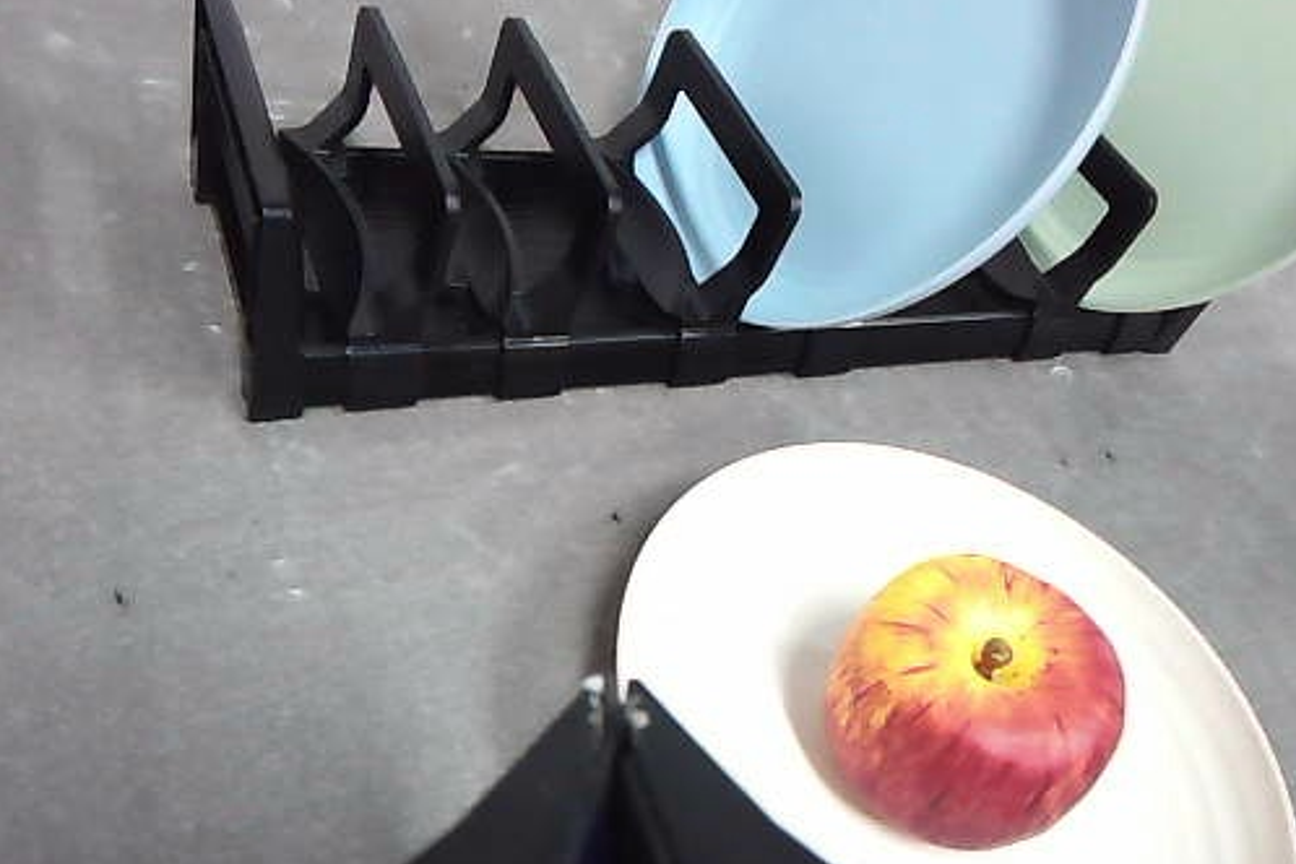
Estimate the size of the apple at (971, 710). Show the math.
True span ≈ 7.4 cm
Edge pixels: (911, 832), (1038, 578)
Apparent span = √((1038 − 911)² + (832 − 578)²) = 284 px
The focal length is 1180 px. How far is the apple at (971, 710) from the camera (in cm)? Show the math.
Distance = focal length × true span ÷ apparent span = 1180 × 7.4 ÷ 284 = 30.7 cm
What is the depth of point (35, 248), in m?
0.39
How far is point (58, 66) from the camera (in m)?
0.45
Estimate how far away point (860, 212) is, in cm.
42.4
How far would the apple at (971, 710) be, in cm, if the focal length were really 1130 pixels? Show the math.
Distance = focal length × true span ÷ apparent span = 1130 × 7.4 ÷ 284 = 29.4 cm
